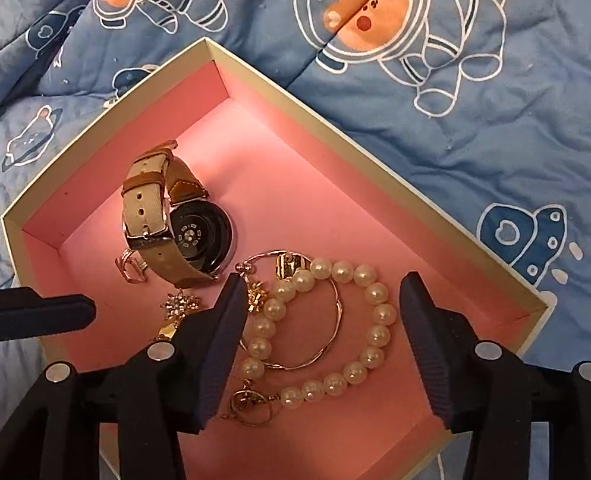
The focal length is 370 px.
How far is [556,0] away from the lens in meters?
0.108

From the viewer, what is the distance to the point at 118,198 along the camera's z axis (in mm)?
196

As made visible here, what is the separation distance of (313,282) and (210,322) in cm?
7.6

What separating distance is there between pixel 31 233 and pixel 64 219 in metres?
0.023

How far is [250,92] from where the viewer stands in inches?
6.79

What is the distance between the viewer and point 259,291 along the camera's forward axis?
0.536 feet

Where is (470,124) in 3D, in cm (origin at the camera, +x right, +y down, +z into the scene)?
(8.5, -5.4, 15.7)

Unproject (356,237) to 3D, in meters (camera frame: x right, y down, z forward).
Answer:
(0.028, -0.001, 0.167)

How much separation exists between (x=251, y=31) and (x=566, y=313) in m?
0.216

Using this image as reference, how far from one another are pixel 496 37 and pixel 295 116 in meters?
0.102

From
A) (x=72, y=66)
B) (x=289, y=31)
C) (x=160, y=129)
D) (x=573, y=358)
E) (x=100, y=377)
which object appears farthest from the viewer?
(x=72, y=66)

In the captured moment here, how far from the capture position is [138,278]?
17.5cm

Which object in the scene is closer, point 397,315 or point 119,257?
point 397,315

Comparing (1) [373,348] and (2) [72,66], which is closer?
(1) [373,348]

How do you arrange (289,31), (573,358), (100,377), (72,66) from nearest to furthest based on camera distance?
1. (100,377)
2. (573,358)
3. (289,31)
4. (72,66)

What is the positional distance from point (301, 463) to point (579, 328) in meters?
0.140

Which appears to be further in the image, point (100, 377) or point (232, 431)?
point (232, 431)

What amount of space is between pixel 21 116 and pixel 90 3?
12.5cm

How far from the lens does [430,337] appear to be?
8.6 centimetres

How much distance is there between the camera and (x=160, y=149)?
0.464ft

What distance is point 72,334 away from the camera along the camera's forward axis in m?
0.149

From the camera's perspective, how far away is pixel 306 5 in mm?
149

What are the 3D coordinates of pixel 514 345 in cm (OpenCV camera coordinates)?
(7.1, 3.8, 10.3)
